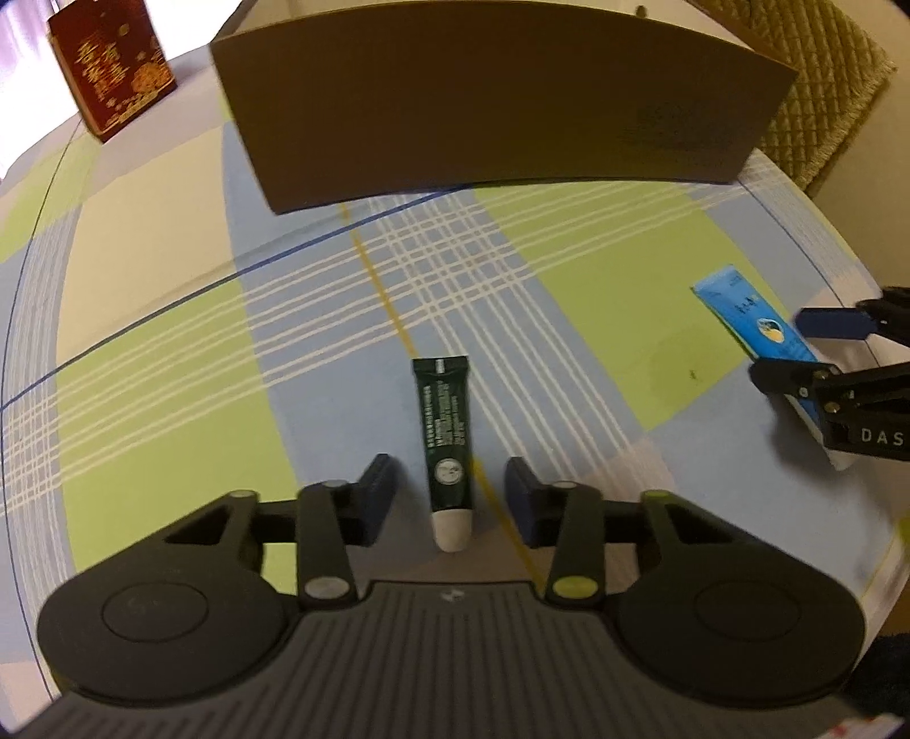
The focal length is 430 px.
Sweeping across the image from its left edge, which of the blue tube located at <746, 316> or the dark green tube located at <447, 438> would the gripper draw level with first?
the dark green tube
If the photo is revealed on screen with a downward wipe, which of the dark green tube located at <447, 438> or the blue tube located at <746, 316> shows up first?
the blue tube
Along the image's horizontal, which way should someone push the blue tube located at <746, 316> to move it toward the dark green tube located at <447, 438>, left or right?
left
